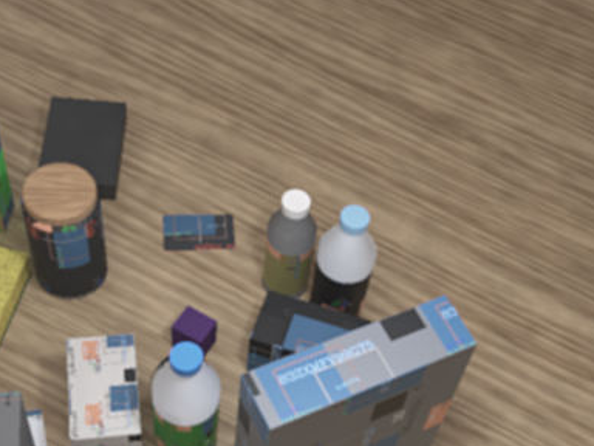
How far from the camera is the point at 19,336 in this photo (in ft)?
3.908

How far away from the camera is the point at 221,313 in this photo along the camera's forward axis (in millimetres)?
1232

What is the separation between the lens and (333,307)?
1179mm

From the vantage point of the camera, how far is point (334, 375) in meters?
0.889

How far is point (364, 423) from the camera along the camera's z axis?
94.4 cm

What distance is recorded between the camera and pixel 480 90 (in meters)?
1.490

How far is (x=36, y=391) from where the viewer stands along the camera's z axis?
3.781 ft

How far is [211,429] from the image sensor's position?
1.052 metres

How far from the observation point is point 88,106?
1.363m
